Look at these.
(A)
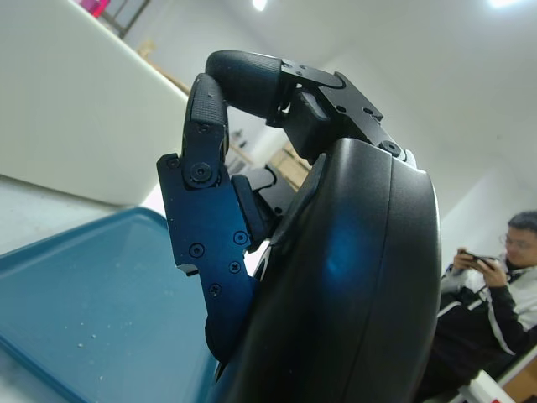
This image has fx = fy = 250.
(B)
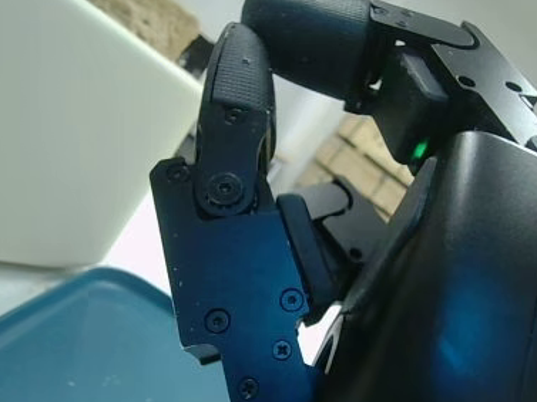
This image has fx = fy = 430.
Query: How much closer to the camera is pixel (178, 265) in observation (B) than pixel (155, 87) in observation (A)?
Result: 18.5 centimetres
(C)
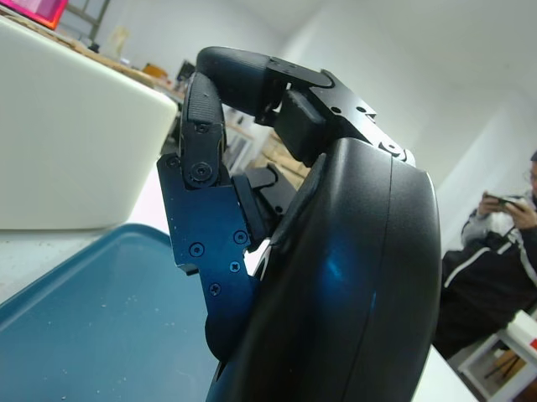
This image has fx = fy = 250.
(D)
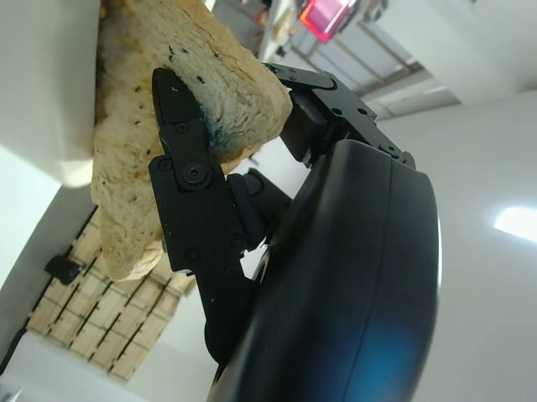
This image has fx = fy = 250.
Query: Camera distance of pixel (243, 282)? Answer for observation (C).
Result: 7.3 centimetres
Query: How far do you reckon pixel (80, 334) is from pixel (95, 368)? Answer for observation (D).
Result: 43.7 centimetres
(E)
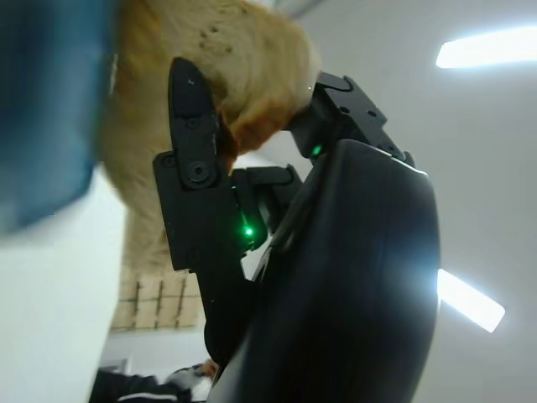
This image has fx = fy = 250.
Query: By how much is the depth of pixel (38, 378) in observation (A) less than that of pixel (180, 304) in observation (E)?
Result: 312.0 centimetres
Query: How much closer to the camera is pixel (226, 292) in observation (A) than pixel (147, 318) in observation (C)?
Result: 14.0 centimetres
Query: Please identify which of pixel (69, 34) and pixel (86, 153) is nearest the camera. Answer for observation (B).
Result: pixel (69, 34)
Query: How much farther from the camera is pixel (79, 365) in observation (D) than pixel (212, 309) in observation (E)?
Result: 269.3 centimetres
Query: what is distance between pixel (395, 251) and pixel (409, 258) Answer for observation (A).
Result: 0.4 centimetres
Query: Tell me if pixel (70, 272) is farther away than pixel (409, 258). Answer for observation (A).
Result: yes
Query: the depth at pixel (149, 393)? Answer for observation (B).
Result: 25.0 centimetres
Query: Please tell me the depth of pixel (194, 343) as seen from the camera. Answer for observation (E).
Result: 328.1 centimetres
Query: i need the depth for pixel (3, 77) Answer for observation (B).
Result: 22.7 centimetres
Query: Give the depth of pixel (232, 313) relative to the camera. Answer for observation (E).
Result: 7.1 centimetres
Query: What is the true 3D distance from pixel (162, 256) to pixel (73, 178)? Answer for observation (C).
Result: 11.6 centimetres
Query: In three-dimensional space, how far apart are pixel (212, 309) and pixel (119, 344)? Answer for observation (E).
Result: 383.8 centimetres
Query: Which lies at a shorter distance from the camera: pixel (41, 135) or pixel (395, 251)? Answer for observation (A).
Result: pixel (395, 251)
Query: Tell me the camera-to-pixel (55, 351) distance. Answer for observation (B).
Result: 24.2 centimetres
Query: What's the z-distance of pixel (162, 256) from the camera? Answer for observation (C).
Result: 28.1 centimetres
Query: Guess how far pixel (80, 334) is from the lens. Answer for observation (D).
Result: 279.0 centimetres
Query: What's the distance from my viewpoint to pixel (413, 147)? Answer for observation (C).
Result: 344.1 centimetres
